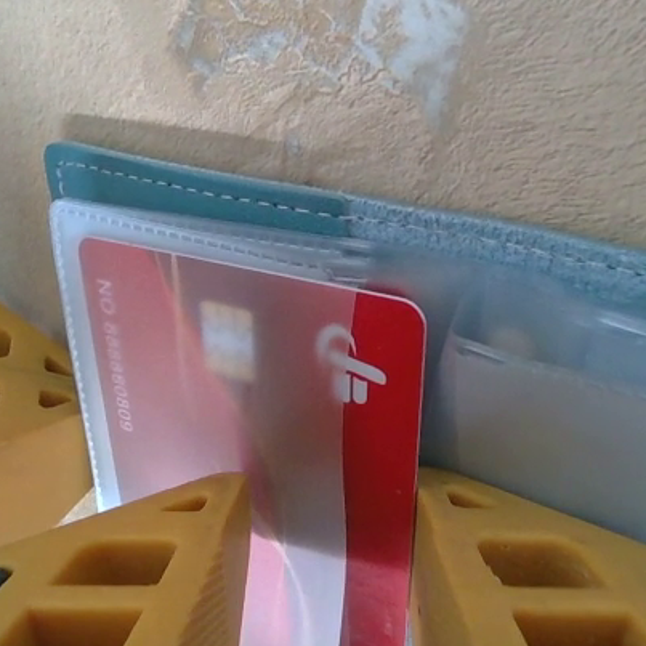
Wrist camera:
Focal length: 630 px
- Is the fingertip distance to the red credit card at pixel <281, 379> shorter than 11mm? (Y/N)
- N
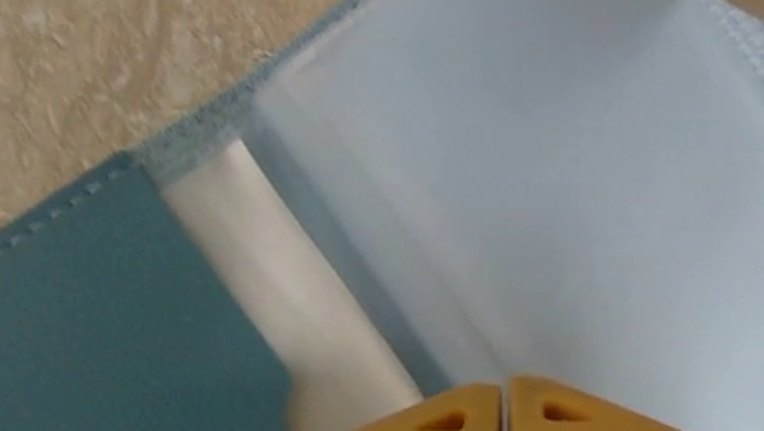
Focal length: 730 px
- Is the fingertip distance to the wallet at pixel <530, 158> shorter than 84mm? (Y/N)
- Y
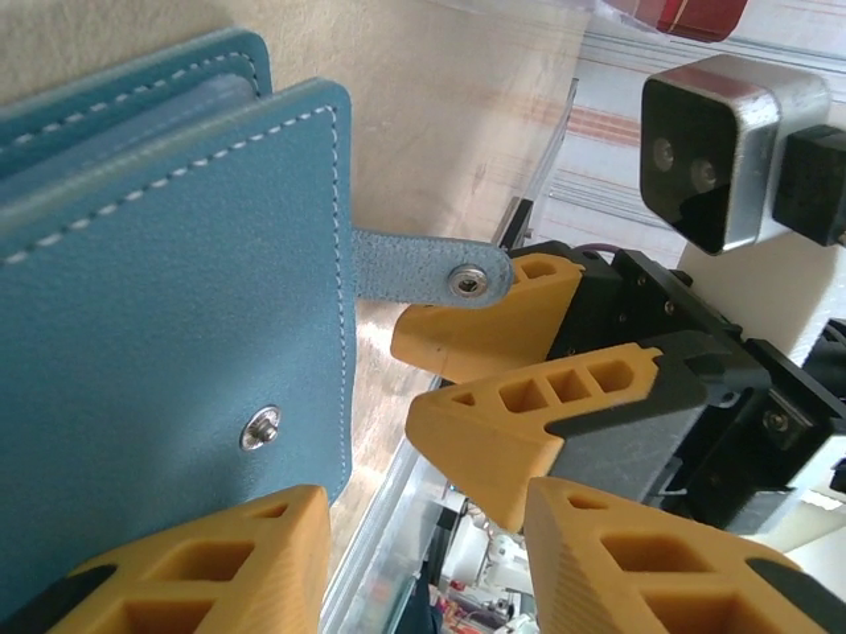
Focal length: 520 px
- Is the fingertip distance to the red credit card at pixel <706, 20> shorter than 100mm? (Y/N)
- N
